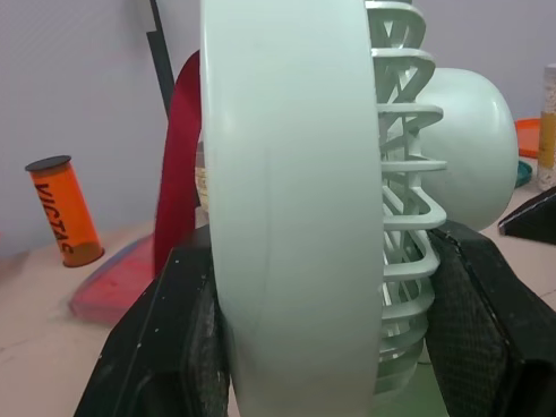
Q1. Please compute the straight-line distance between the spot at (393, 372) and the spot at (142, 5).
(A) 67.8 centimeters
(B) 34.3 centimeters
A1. A

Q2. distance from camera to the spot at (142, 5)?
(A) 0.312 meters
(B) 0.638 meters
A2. B

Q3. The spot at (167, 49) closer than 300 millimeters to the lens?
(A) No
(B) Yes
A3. A

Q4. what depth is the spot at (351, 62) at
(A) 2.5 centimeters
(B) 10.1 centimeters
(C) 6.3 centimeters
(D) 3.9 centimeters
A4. C

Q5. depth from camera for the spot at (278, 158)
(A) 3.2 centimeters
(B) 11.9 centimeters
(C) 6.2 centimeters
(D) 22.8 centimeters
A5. C

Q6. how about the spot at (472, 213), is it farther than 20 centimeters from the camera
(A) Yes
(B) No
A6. B

